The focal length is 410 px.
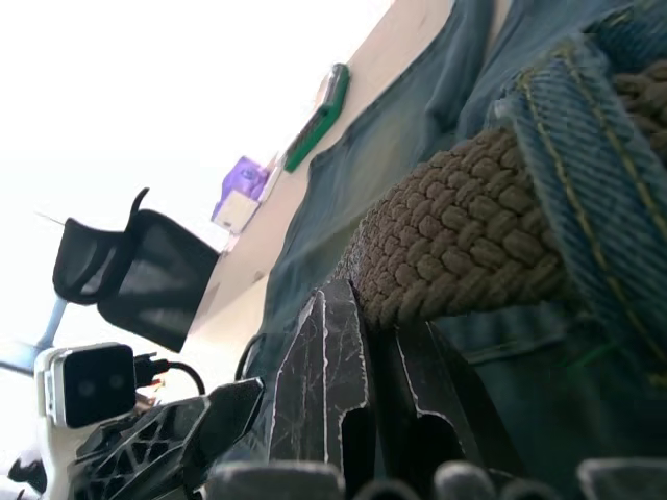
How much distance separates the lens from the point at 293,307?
0.362m

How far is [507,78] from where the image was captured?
21.1cm

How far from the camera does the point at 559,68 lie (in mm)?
61

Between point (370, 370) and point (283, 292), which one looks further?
point (283, 292)

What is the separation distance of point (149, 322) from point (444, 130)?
112.1 centimetres

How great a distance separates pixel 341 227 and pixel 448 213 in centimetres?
28.6

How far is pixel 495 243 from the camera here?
0.060 m

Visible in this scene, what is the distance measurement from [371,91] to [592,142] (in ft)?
1.557

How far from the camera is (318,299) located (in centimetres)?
7.7

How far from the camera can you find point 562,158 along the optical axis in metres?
0.058

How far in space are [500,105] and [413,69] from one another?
0.353 m

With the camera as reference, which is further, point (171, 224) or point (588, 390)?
point (171, 224)

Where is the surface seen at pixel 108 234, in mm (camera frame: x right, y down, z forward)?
(-580, -30, 1043)

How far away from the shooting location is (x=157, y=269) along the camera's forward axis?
1.081m

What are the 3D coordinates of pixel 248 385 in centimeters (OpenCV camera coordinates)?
(-3.5, 5.7, 16.7)

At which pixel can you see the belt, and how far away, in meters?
[459,230], 0.064 meters

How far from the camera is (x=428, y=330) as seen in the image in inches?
2.82

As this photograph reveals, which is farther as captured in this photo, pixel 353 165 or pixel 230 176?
pixel 230 176
